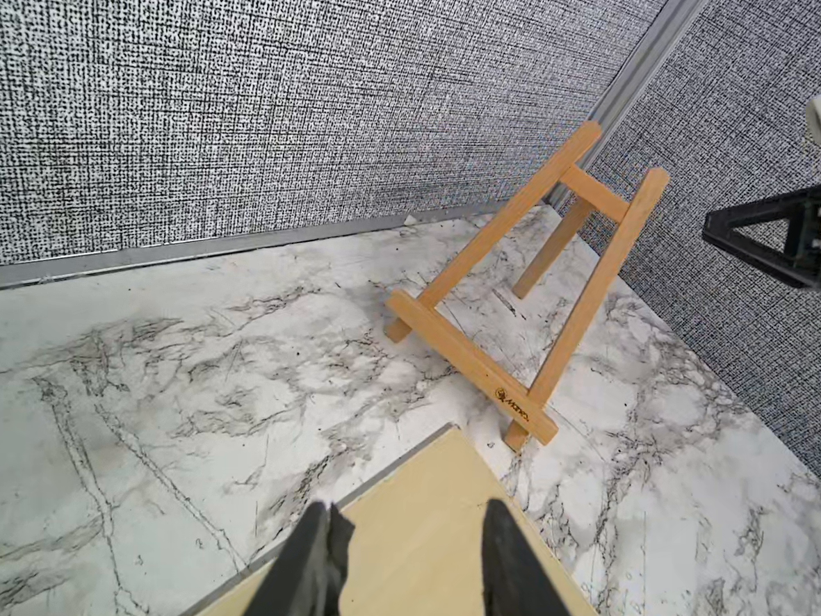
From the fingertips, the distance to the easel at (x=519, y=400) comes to 0.345 m.
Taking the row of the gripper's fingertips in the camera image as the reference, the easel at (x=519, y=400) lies above it.
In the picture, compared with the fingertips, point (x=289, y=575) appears lower.
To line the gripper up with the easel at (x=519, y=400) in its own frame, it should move 0.111 m to the right and 0.207 m down.
